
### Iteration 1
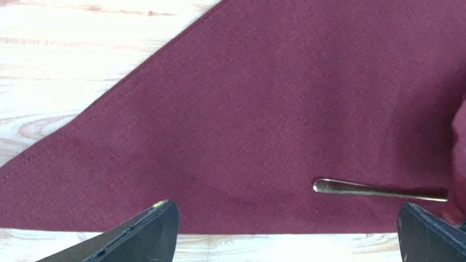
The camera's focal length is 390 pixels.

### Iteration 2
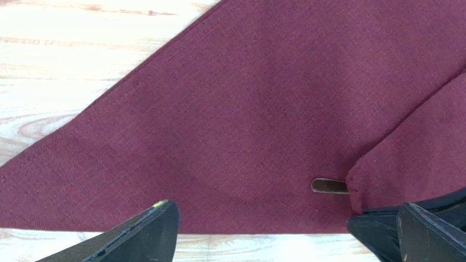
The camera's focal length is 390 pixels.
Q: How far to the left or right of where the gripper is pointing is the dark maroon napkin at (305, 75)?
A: Right 12 mm.
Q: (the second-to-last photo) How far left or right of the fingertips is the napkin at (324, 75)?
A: Right 27 mm.
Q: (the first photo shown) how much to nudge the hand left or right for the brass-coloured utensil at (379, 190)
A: Right 77 mm.
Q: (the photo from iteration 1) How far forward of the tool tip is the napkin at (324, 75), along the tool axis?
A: 178 mm.
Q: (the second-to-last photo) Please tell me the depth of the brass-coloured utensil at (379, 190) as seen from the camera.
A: 339 mm.
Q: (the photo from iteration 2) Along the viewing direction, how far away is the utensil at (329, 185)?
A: 327 mm.
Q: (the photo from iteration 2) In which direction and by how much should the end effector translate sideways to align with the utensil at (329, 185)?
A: Right 33 mm.
